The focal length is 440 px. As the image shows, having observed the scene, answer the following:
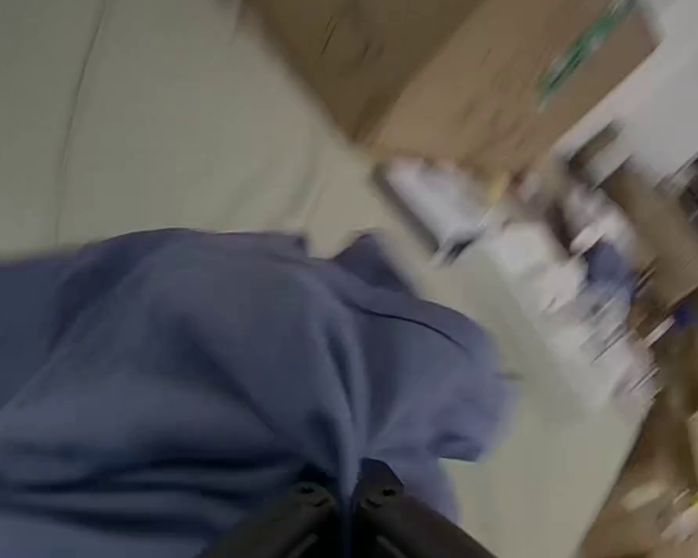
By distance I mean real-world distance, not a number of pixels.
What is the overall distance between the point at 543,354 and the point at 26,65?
678 mm

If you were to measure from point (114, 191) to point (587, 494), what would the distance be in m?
0.611

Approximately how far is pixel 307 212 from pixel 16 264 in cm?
29.3

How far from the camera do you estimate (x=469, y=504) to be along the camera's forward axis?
0.354 meters

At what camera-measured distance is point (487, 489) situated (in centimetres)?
37.5

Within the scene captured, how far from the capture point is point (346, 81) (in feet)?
1.991

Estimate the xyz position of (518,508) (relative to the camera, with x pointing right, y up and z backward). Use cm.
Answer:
(16.8, -22.8, -38.2)

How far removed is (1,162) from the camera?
278 millimetres

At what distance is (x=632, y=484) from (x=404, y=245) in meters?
0.958

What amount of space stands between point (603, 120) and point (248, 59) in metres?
2.343

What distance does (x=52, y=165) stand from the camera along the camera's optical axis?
30.7 cm

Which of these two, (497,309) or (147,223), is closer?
(147,223)

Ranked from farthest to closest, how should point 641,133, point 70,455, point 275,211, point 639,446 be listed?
point 641,133
point 639,446
point 275,211
point 70,455

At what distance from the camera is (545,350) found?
515mm

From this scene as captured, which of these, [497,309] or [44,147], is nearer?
[44,147]

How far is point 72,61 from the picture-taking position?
1.259 feet

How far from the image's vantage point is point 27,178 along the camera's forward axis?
11.32 inches

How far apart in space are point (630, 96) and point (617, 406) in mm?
2196

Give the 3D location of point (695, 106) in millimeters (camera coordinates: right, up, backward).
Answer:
(1985, 986, -1910)

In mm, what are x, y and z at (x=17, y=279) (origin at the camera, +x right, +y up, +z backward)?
(-202, -1, -223)

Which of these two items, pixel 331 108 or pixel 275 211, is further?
pixel 331 108

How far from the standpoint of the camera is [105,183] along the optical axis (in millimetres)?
332

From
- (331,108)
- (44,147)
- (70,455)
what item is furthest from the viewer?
(331,108)
